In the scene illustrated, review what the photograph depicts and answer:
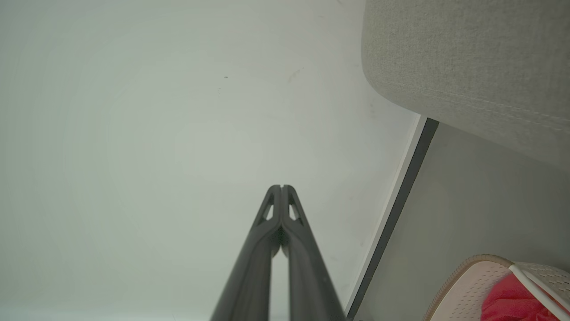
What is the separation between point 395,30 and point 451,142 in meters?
0.458

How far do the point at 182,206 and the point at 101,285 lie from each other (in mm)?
503

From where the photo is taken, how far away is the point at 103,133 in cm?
56.8

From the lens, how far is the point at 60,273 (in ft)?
2.486

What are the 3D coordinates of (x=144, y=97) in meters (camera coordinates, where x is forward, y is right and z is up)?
(0.542, -0.355, 0.201)

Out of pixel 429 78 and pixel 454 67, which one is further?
pixel 429 78

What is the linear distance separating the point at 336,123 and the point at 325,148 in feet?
0.243

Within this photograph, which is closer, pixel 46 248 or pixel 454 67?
pixel 454 67

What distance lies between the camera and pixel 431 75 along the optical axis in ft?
0.742

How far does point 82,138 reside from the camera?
1.859 feet

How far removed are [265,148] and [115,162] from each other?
0.424 metres

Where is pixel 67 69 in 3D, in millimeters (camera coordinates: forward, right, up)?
(493, -516, 258)

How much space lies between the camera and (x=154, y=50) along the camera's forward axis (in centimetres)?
49.9

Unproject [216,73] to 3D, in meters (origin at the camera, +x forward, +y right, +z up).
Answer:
(0.532, -0.167, 0.255)

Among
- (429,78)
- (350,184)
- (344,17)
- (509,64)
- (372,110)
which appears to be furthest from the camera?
(350,184)

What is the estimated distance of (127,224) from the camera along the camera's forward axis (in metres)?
0.700

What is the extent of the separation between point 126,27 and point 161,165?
33.9 cm

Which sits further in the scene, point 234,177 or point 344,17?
point 234,177

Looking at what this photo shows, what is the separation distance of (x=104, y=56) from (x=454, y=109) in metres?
0.689

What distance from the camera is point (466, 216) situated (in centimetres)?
52.9

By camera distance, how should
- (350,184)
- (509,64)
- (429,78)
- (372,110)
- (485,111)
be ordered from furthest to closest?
1. (350,184)
2. (372,110)
3. (429,78)
4. (485,111)
5. (509,64)

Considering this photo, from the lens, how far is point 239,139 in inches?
23.92

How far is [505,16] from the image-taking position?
138 mm
